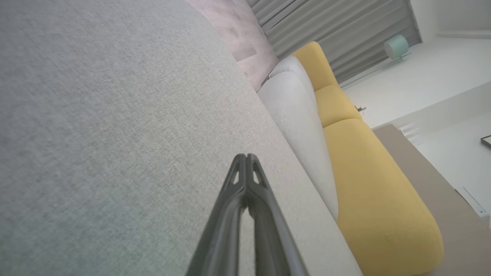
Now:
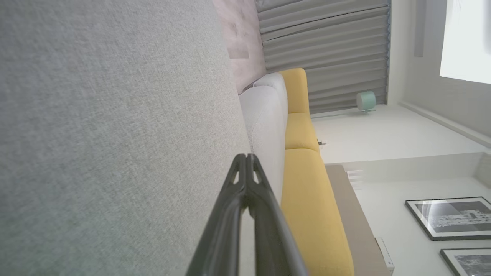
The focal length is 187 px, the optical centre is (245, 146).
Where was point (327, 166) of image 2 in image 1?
[375, 130]
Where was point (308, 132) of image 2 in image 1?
[342, 103]
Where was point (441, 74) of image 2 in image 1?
out of view
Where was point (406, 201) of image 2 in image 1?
[482, 139]
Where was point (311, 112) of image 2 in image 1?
[339, 81]
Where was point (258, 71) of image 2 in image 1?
[270, 62]
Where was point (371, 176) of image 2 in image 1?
[431, 125]
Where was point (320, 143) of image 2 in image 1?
[359, 109]
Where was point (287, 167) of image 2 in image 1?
[330, 144]
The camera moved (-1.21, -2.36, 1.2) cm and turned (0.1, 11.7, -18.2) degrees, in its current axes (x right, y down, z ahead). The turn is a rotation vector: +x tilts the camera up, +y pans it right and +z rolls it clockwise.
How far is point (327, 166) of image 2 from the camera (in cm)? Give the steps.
Match in image 1: (375, 130)
Lens distortion: small
Without the rotation = (375, 130) rotated by (-0.1, -11.7, 18.2) degrees = (324, 163)
Shift in x = 324 - 327 = -3 px, too small to triangulate
Estimated depth ~ 194.2 cm
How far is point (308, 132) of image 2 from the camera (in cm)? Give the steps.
Match in image 1: (342, 103)
Lens distortion: small
Without the rotation = (342, 103) rotated by (-0.1, -11.7, 18.2) degrees = (306, 131)
Shift in x = 306 - 308 = -2 px, too small to triangulate
Estimated depth ~ 201.0 cm
